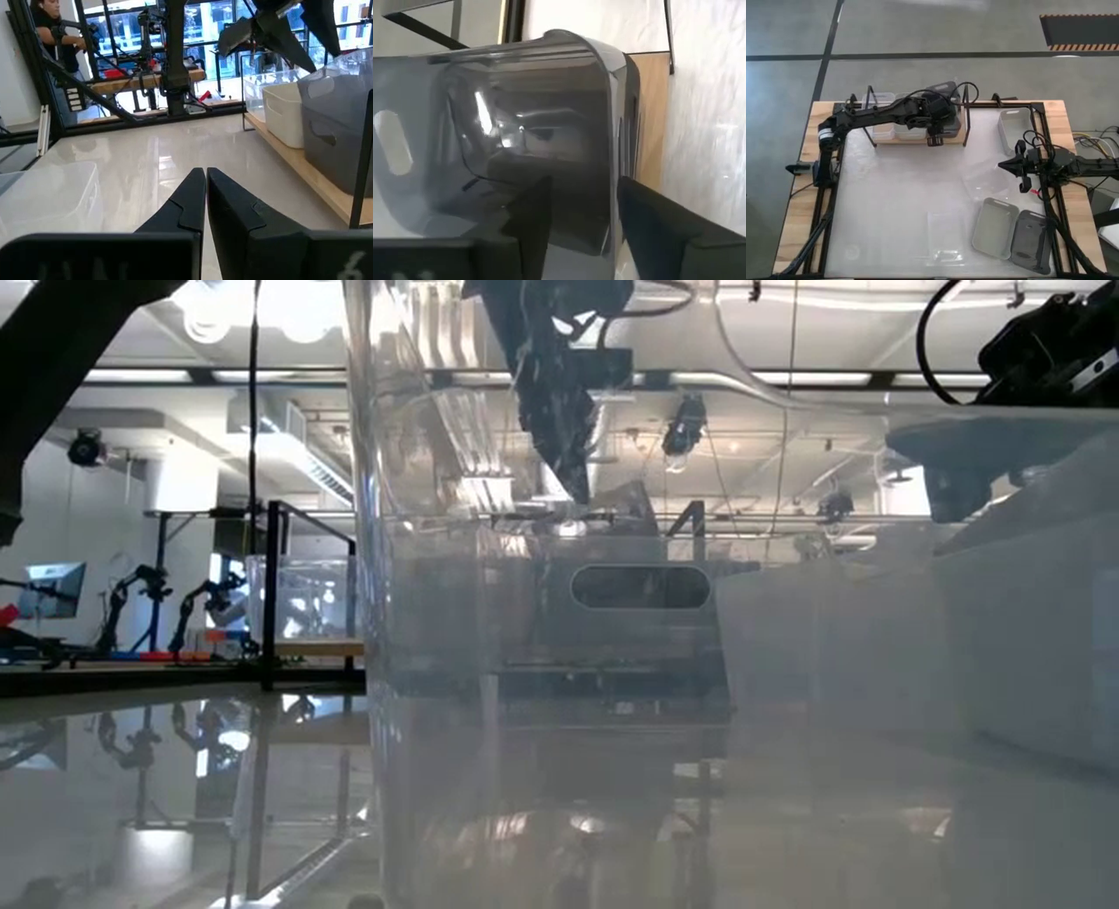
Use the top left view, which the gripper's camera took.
[request] How far is the surface at (110, 183) from where the picture was taken?
A. 40.1 inches
B. 9.3 inches
C. 19.3 inches
D. 83.0 inches
[reply] C.
[request] Tell me if the white basket at (286, 112) is nearer to the camera than 8 inches.
A. No
B. Yes
[reply] A.
[request] At what distance from the camera does the surface at (196, 51) appear?
A. 88.3 inches
B. 140.2 inches
[reply] B.
